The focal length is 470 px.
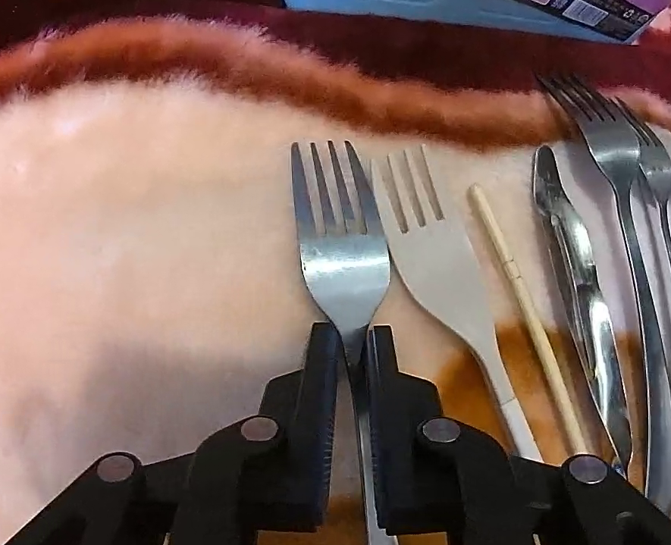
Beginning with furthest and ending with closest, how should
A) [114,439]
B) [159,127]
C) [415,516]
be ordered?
[159,127]
[114,439]
[415,516]

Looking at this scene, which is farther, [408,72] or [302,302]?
[408,72]

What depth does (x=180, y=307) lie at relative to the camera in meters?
0.122

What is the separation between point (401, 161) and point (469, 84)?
4.5cm

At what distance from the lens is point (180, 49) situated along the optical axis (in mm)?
139

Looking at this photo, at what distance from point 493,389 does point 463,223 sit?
5.1 centimetres

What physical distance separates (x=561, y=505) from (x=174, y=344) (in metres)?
0.098

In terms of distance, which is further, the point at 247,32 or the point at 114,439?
the point at 247,32

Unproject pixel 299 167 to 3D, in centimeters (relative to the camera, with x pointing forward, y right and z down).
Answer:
(13.5, -1.1, -3.0)

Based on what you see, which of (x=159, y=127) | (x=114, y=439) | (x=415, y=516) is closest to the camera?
(x=415, y=516)

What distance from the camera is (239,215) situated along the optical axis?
5.09 inches

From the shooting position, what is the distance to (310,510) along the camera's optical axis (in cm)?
7.0

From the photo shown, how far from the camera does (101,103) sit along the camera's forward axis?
130 mm

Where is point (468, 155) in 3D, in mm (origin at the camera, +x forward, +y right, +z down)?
(146, 44, -38)

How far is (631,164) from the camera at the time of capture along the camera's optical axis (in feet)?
0.462

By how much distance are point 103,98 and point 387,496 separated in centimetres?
13.7

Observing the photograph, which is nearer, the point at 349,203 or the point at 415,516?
the point at 415,516

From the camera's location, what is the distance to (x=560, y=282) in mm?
141

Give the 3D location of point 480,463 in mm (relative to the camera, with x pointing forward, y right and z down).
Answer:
(73, 24, 33)

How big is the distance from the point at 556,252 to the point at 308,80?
0.327 ft

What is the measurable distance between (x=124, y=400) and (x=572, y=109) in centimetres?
17.6

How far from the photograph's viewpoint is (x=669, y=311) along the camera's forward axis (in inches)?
5.73

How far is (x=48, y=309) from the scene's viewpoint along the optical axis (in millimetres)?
115
